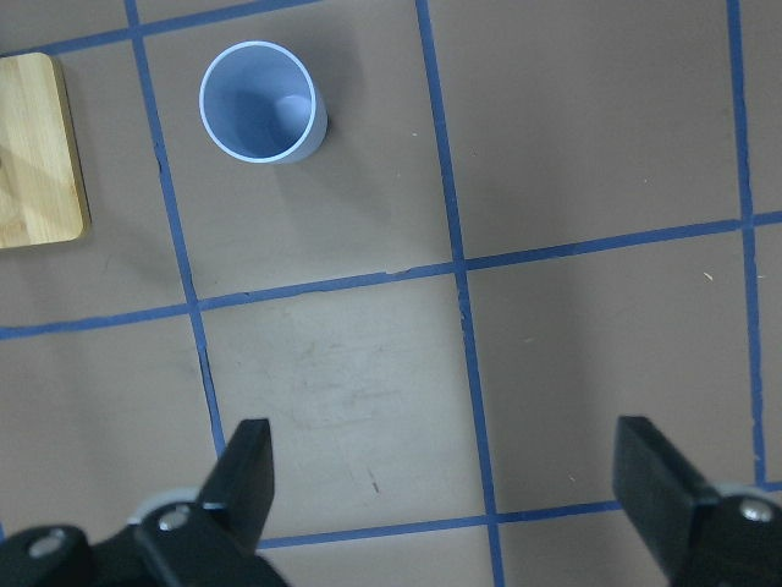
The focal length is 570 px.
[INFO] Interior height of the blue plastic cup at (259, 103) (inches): 3.9
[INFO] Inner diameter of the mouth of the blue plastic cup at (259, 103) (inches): 2.9
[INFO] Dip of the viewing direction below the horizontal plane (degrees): 81
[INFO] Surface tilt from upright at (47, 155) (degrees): 88
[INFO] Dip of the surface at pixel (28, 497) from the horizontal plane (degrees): 0
